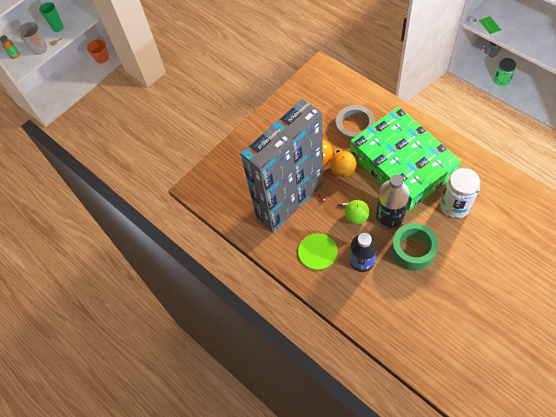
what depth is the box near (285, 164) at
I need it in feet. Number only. 4
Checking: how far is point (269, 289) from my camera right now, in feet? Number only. 7
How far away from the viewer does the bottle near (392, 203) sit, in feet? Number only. 4
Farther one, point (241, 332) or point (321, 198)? point (321, 198)
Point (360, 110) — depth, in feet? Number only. 5
